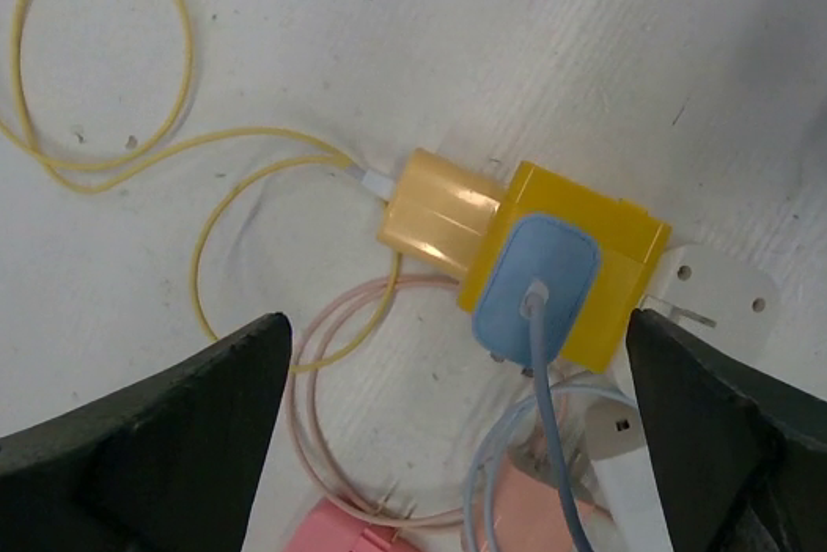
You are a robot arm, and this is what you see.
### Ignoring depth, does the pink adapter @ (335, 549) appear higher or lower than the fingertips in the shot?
lower

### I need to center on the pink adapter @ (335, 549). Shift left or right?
left

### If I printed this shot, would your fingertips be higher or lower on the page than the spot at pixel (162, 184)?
lower

